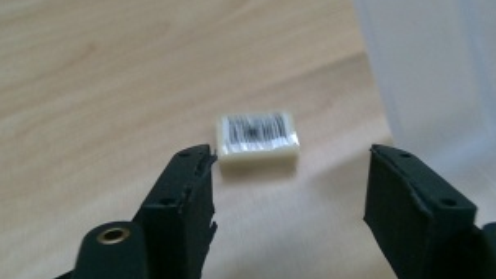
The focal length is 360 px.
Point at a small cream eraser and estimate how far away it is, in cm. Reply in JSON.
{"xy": [256, 135], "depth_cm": 14.8}
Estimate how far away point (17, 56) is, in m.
0.189
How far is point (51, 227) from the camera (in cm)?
13.6
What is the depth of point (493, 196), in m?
0.139
